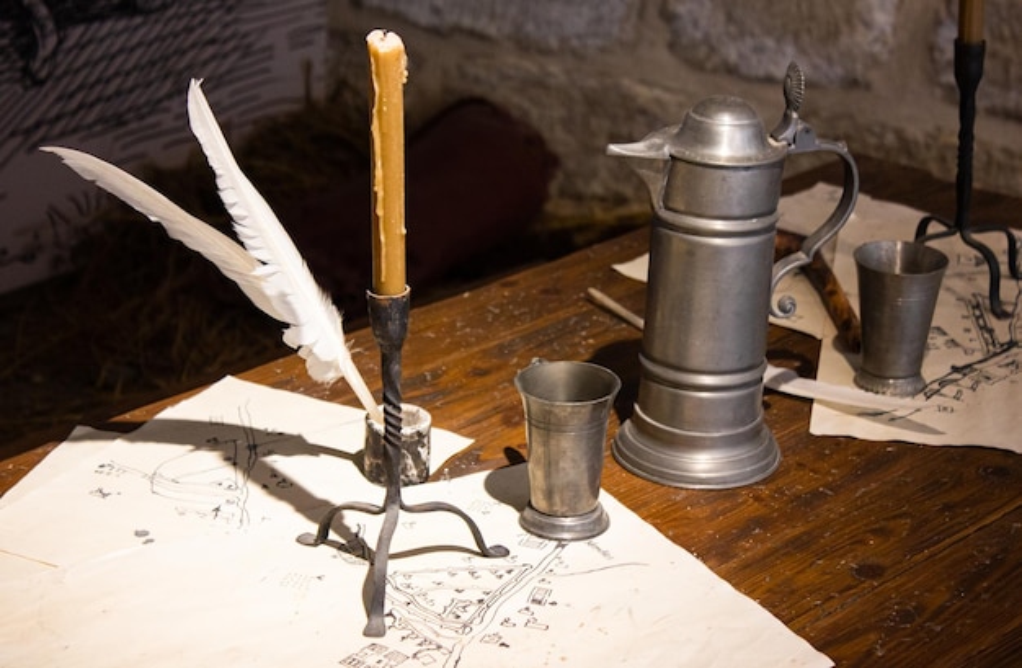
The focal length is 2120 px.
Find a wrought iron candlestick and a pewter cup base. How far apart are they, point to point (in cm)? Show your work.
Wrought iron candlestick: pixel (394, 503), depth ≈ 142.4 cm
Pewter cup base: pixel (565, 525), depth ≈ 145.7 cm
Difference in the image plane ≈ 11.7 cm
Depth difference = 145.7 − 142.4 = 3.3 cm
Distance = √(difference in the image plane² + depth difference²) = √(11.7² + 3.3²) = 12.2 cm
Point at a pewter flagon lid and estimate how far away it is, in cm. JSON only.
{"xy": [724, 136], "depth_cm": 147.9}
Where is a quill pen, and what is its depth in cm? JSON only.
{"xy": [252, 260], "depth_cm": 151.4}
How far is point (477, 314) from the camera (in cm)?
182.9
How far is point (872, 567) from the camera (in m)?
1.443
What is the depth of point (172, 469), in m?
1.539
